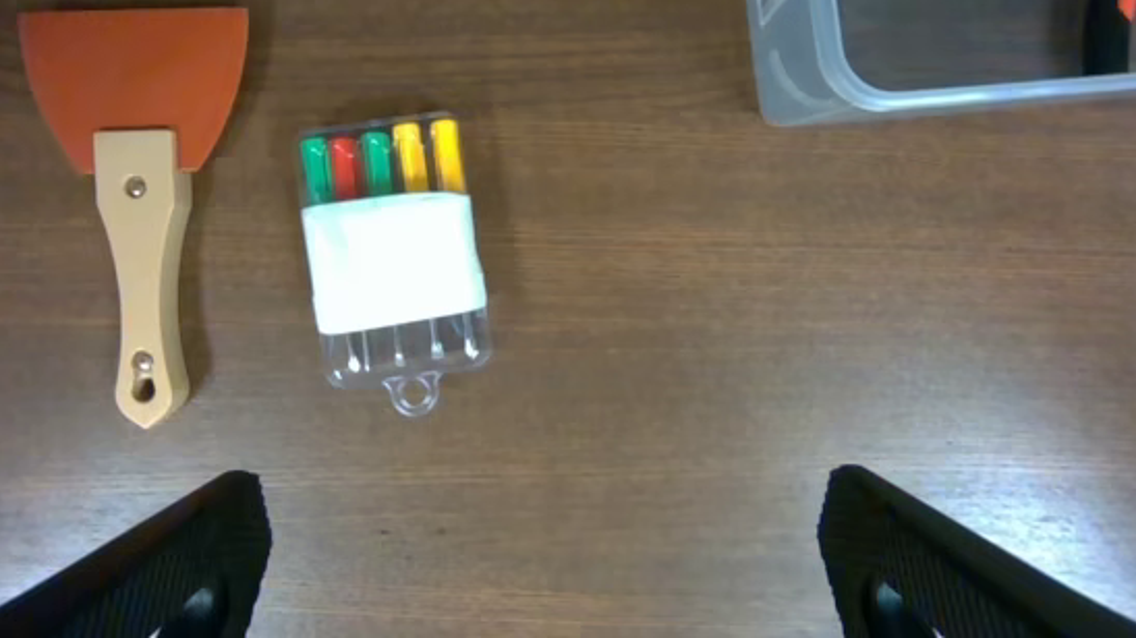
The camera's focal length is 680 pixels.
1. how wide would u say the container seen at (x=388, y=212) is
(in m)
0.069 m
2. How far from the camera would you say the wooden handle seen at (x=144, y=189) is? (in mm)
289 mm
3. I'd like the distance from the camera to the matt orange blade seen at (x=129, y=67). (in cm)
28.8 cm
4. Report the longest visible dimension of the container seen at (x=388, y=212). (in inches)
5.2 in
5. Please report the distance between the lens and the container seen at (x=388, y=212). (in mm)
277 mm
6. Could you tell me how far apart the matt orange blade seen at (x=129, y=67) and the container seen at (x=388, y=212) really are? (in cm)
13.2 cm
